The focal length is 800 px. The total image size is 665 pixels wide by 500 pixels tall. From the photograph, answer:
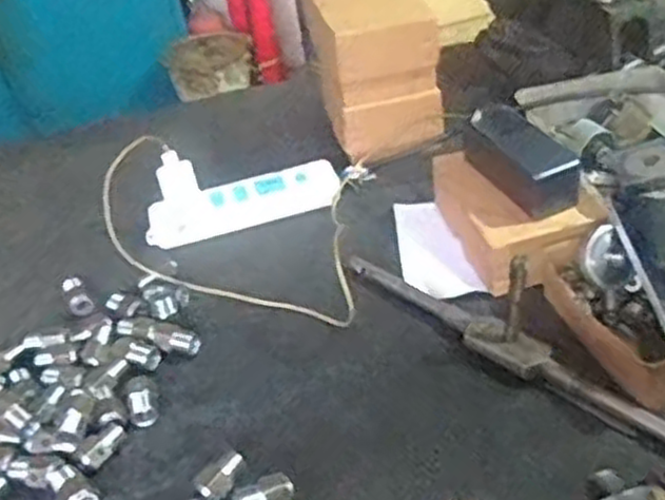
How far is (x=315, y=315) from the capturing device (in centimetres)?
77.0

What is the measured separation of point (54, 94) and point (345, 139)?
170.6 cm

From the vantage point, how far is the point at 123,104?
8.034ft

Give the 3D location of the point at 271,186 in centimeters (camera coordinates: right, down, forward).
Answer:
(-6.8, -7.1, 89.6)

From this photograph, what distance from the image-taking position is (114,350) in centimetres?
74.0

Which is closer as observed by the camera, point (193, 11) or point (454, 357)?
point (454, 357)

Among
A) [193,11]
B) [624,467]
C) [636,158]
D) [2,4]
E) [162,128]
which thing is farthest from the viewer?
[193,11]

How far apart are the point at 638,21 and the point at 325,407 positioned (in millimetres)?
602

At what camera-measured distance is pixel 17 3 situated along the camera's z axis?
2.25 metres

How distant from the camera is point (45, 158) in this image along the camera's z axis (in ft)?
3.64

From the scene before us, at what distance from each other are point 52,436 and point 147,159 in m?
0.32

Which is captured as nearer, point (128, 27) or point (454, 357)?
point (454, 357)

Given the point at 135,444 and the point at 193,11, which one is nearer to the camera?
the point at 135,444

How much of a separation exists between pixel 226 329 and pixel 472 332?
0.23 m

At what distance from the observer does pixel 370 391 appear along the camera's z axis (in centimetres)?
69.3

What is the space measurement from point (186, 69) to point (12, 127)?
56.5 cm

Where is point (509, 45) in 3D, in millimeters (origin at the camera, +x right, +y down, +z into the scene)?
(253, -292, 1122)

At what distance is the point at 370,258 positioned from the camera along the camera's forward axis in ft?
2.69

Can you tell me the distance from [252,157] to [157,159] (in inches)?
17.98

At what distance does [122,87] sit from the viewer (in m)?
2.44

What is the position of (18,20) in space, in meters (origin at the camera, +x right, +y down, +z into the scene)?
(-0.881, -0.646, 2.276)

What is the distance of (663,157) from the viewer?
79.3 centimetres

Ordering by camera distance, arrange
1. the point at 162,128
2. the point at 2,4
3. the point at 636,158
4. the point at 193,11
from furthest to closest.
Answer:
the point at 193,11
the point at 2,4
the point at 162,128
the point at 636,158
